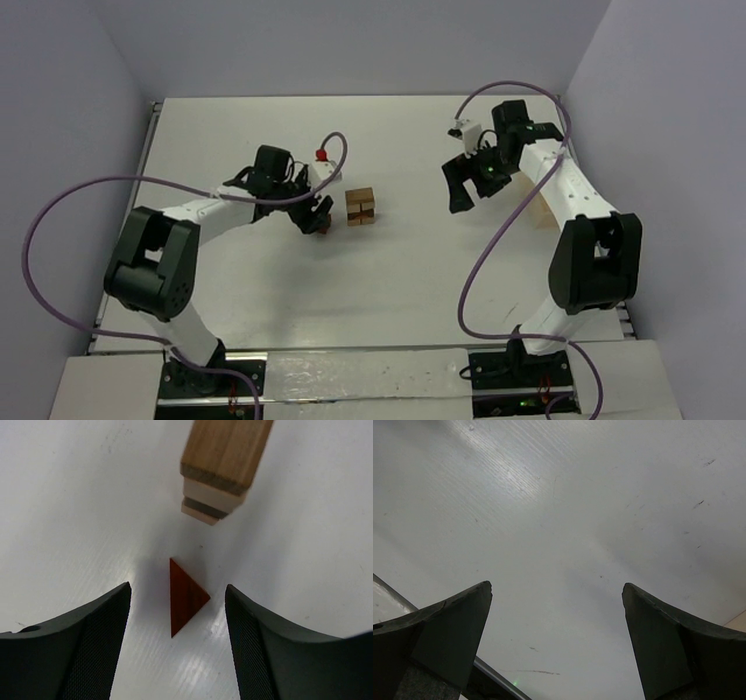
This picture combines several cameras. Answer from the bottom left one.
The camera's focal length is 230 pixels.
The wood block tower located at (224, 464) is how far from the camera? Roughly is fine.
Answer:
9 centimetres
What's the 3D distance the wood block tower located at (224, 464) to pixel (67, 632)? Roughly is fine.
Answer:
8 centimetres
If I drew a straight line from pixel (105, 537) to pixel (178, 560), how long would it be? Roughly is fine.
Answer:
6 centimetres
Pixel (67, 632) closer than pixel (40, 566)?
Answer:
yep
